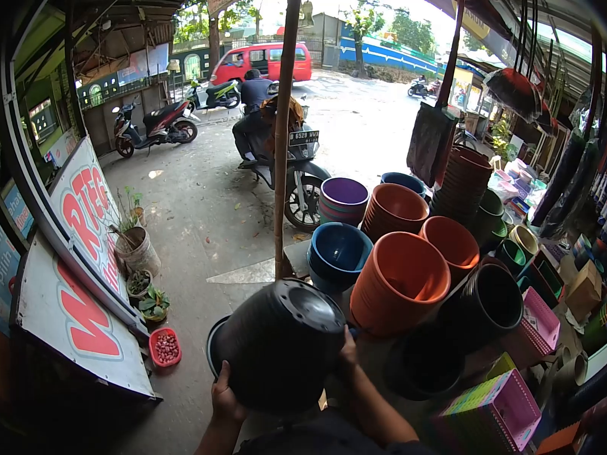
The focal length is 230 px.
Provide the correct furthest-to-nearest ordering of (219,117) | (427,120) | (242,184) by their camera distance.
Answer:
(219,117), (242,184), (427,120)

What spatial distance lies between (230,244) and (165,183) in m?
1.503

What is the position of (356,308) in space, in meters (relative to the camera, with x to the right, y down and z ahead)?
(0.201, 0.308, 0.839)

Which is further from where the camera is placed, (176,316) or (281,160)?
(176,316)

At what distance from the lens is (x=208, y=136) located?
3.695 m

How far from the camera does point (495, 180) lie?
2210 millimetres

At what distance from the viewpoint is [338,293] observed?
116.9 centimetres

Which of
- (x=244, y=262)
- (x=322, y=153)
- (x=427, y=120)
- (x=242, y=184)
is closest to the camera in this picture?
(x=427, y=120)

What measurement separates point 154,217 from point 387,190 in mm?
2243

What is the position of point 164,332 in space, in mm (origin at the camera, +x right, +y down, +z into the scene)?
(-933, 704, 1253)

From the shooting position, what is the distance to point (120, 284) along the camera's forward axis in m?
1.251

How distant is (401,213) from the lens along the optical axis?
1089 millimetres

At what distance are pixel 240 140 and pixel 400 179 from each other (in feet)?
5.582

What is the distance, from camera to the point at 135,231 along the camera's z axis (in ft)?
5.233

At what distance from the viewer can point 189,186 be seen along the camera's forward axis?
2555 millimetres

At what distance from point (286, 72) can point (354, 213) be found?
0.810m

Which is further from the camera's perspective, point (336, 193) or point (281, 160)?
point (336, 193)

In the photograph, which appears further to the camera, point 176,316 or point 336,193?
point 176,316

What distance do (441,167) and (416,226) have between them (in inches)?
11.79

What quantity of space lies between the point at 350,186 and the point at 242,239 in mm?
1172

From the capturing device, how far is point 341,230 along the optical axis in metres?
1.082

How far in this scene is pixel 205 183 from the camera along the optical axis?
8.552 feet

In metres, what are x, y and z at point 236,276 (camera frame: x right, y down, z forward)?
(-0.521, 0.376, 1.737)
